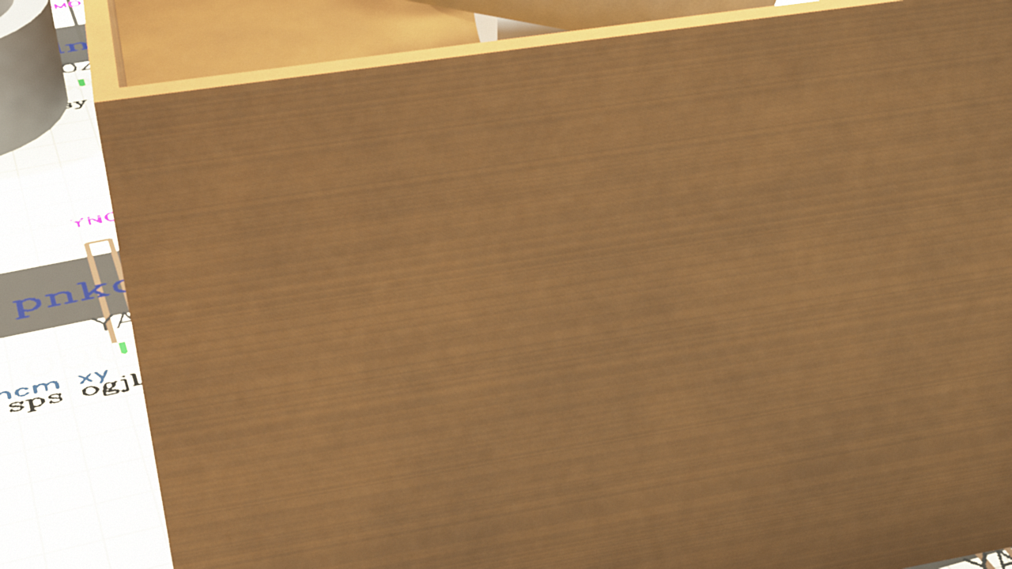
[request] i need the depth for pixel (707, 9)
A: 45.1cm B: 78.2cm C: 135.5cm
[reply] A
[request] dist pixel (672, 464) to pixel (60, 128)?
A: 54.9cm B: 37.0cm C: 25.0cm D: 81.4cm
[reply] B
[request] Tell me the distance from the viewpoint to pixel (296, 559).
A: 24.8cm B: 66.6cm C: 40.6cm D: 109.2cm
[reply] C
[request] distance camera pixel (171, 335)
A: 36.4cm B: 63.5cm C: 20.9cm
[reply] A
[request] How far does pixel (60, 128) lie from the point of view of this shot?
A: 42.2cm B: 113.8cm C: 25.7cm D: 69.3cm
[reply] D
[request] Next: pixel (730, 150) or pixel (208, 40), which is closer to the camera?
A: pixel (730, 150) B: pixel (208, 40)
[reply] A
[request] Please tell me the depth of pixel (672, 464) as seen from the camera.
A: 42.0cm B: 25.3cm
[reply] A
